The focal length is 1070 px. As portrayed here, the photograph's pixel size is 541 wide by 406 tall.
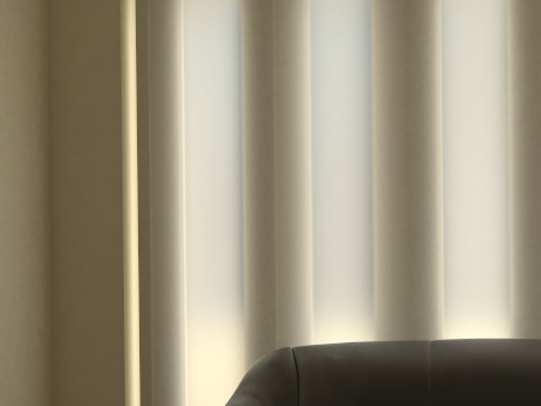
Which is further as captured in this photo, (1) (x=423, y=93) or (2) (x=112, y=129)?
(2) (x=112, y=129)

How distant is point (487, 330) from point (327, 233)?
0.75 m

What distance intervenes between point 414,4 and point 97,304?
1871 millimetres

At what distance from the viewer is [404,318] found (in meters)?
4.27

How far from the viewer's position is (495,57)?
13.6ft

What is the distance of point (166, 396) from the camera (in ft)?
15.0

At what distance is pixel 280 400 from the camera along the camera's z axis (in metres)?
4.03

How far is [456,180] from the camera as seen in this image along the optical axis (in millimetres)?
4201

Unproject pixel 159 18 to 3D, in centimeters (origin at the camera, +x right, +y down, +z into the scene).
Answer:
(-47, -79, 457)

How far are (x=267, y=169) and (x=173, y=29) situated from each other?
2.39 feet

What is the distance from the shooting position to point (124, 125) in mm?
4675

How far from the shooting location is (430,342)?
4006mm

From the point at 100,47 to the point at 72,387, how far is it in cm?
149

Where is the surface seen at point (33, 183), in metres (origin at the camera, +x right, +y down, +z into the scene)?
(-1.01, -0.09, 4.62)

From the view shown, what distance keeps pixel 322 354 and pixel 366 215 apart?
24.0 inches

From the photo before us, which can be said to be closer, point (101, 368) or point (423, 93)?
point (423, 93)

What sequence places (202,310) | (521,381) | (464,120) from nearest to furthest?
(521,381)
(464,120)
(202,310)

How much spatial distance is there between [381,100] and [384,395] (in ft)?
3.91

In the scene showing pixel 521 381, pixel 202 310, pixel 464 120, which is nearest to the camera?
pixel 521 381

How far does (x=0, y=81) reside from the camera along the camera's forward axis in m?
4.39

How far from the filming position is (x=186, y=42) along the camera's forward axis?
14.9ft

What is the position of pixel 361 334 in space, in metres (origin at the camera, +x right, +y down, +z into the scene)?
(0.37, 0.54, 4.33)
